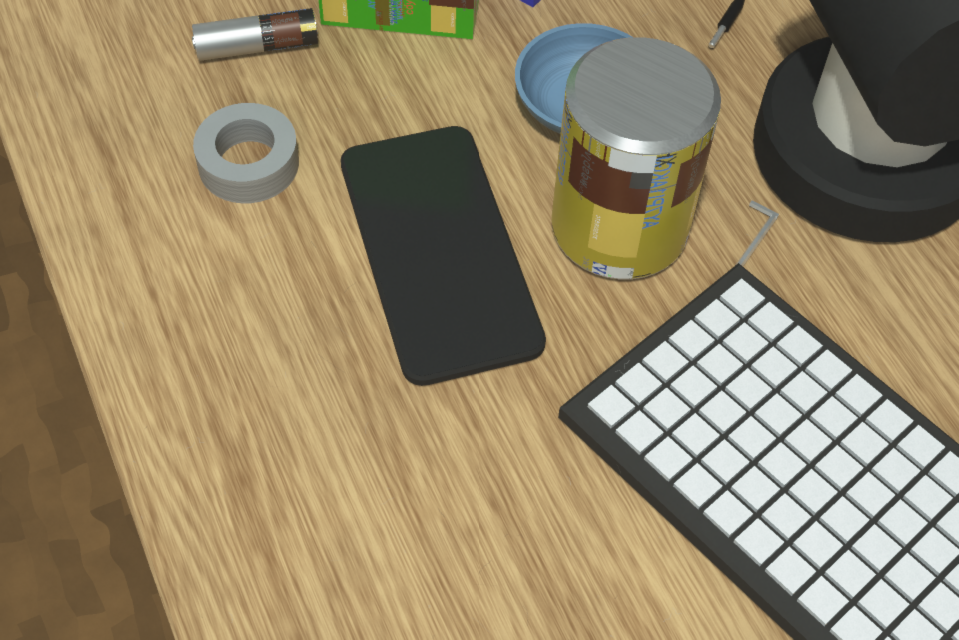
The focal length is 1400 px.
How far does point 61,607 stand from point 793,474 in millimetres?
1158

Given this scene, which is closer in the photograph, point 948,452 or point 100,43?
point 948,452

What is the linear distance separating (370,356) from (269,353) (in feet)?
0.167

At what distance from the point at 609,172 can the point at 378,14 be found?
0.740 feet

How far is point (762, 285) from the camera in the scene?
71.8cm

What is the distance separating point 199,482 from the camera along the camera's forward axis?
665 millimetres

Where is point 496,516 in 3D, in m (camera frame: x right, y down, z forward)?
(0.008, 0.093, 0.659)

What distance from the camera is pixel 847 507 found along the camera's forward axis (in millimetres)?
647

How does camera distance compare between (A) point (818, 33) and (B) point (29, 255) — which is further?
(B) point (29, 255)

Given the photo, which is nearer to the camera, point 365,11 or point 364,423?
point 364,423

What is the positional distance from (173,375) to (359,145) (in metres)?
0.168

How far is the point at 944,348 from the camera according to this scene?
71.6cm

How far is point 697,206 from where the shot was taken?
763 millimetres

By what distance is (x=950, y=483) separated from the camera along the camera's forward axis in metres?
0.655

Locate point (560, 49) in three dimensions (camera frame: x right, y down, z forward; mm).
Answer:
(47, -156, 806)

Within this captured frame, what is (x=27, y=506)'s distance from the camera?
1.663 meters

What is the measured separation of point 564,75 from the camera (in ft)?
2.648
